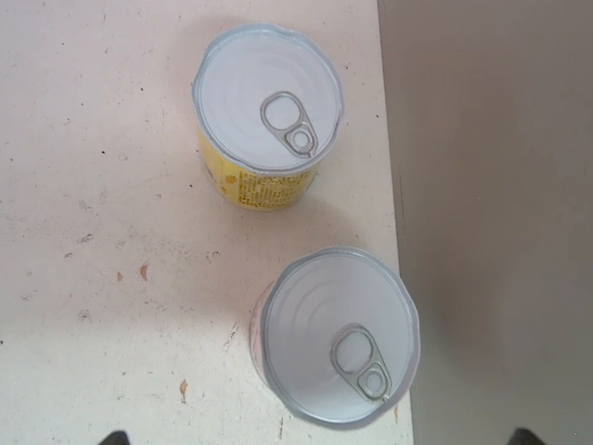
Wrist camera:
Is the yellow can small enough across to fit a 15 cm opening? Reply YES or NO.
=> YES.
